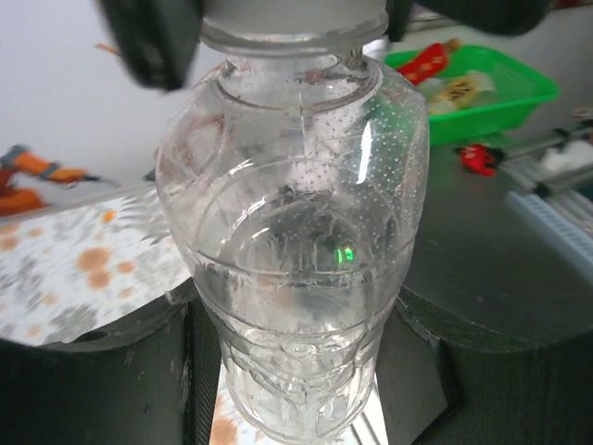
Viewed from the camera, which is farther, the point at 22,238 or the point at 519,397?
the point at 22,238

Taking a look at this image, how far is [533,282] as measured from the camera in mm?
546

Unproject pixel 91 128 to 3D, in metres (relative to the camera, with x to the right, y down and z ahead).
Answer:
(-0.339, -0.159, 0.605)

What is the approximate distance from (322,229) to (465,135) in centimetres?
78.8

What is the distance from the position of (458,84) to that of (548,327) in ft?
1.74

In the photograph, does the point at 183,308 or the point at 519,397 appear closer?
the point at 519,397

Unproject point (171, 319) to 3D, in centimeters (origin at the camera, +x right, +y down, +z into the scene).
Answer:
(-2.9, 2.3, 8.8)

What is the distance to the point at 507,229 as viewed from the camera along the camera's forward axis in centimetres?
61.8

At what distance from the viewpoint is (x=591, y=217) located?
643 millimetres

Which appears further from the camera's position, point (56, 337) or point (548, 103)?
point (548, 103)

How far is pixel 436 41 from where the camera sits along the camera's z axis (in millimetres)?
842

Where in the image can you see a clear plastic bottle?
(296, 167)

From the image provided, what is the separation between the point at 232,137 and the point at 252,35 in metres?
0.02

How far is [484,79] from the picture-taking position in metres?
0.81

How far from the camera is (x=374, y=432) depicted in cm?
40.7

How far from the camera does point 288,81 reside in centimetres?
7.3

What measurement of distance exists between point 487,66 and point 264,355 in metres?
1.01

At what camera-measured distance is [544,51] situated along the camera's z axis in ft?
3.17
